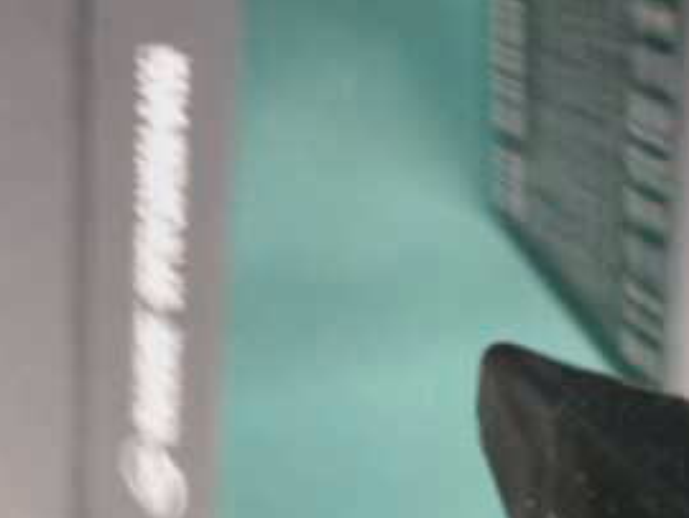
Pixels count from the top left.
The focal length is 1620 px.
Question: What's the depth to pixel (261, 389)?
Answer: Close to 13.8 inches.

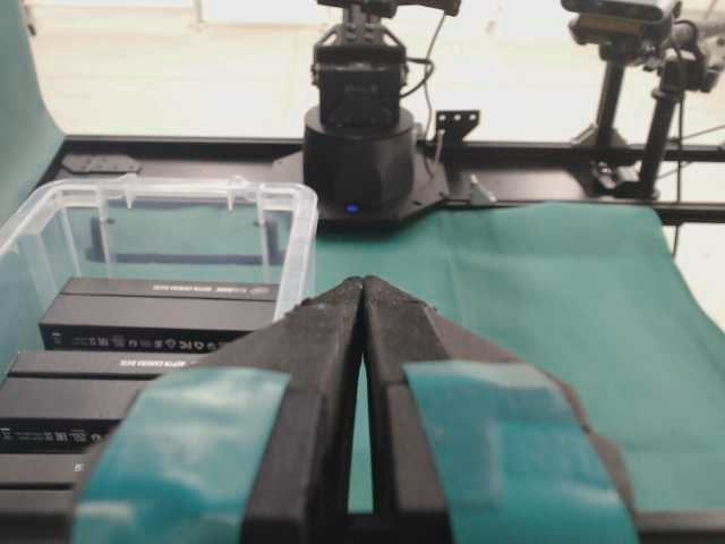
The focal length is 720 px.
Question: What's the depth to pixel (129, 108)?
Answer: Close to 109.1 inches.

